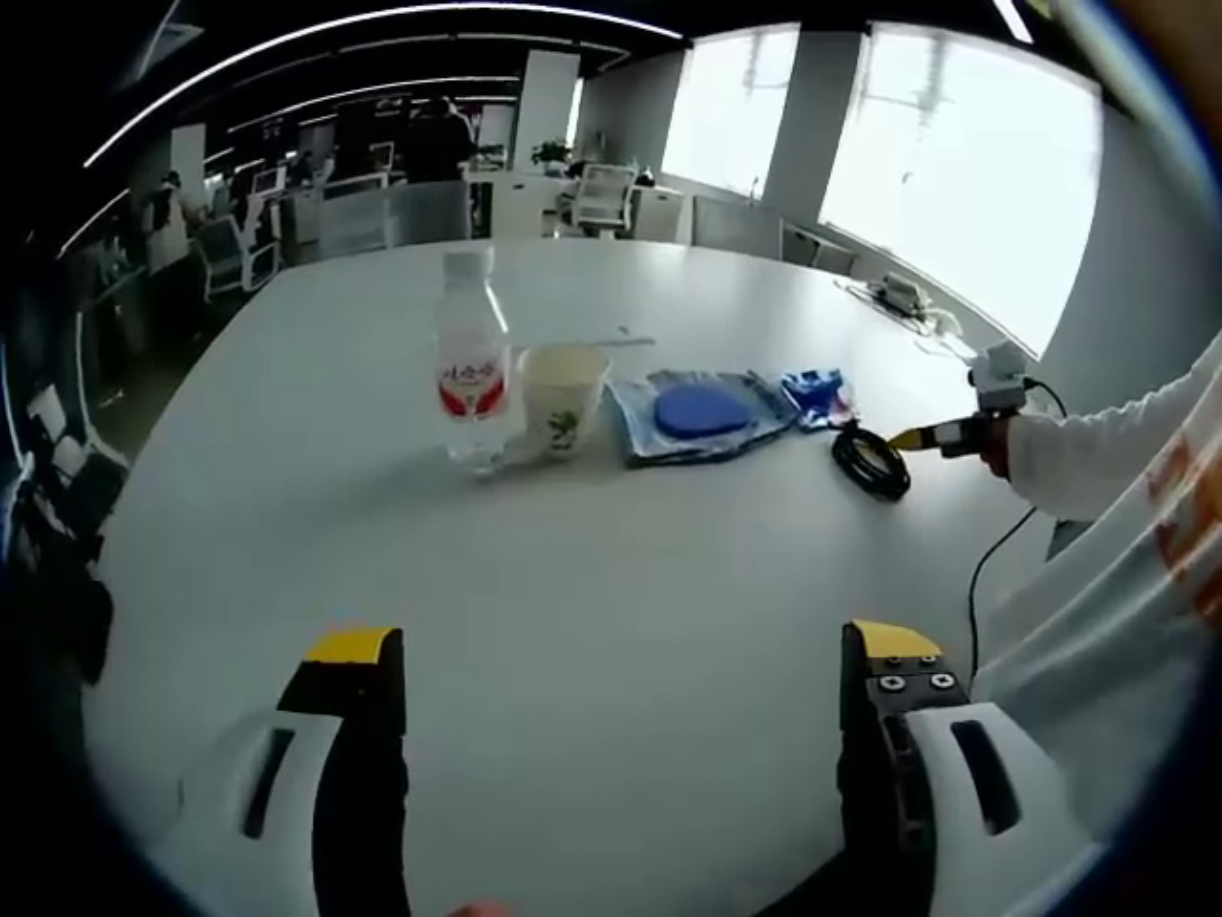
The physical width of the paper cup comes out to 57 millimeters.
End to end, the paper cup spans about 92 millimeters.
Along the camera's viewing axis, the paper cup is 296 millimeters out.
